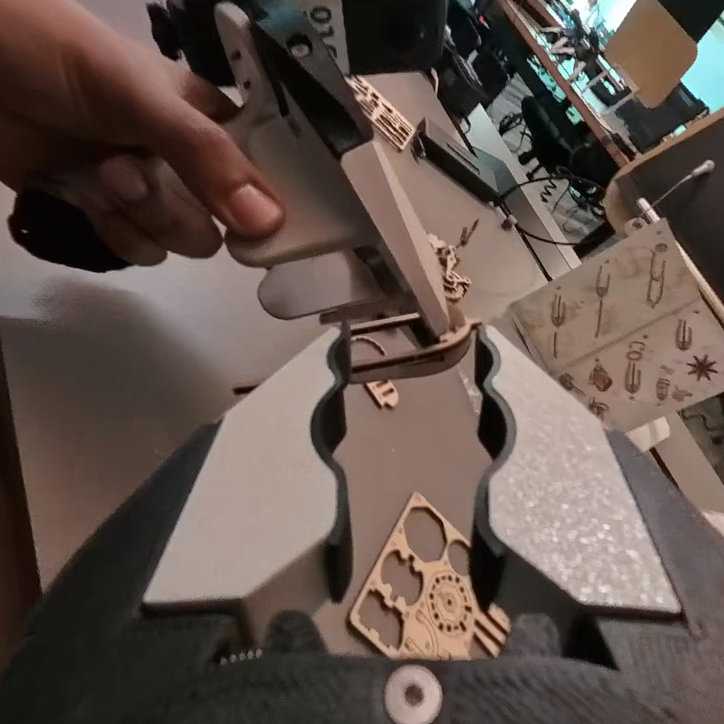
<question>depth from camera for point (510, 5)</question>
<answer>Roughly 195.8 centimetres from the viewpoint.</answer>
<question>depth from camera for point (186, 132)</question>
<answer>Roughly 15.4 centimetres from the viewpoint.</answer>
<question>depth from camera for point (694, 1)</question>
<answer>Roughly 146.4 centimetres from the viewpoint.</answer>
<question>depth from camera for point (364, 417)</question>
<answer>Roughly 30.8 centimetres from the viewpoint.</answer>
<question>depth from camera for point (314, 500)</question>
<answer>Roughly 7.8 centimetres from the viewpoint.</answer>
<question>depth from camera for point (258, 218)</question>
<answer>Roughly 15.7 centimetres from the viewpoint.</answer>
